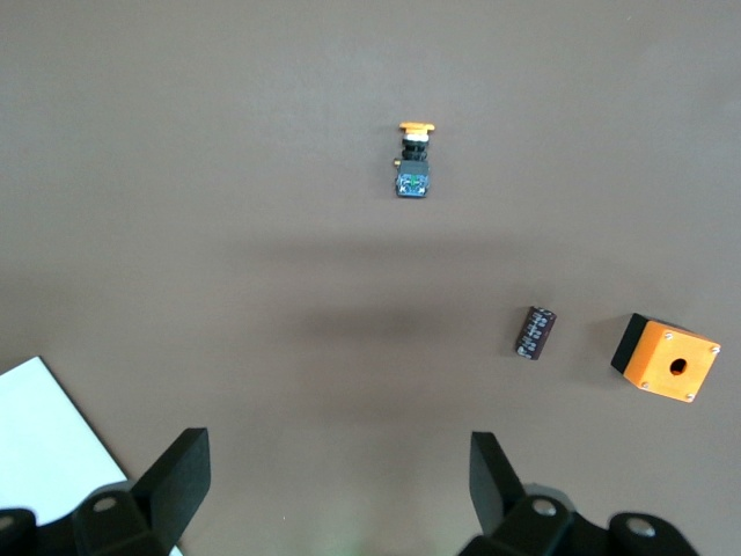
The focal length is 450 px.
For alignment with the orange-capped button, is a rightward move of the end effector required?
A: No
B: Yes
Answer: B
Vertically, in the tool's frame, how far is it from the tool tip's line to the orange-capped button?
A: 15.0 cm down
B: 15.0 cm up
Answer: B
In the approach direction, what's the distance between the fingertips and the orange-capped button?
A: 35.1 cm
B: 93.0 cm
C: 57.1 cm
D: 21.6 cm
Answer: A
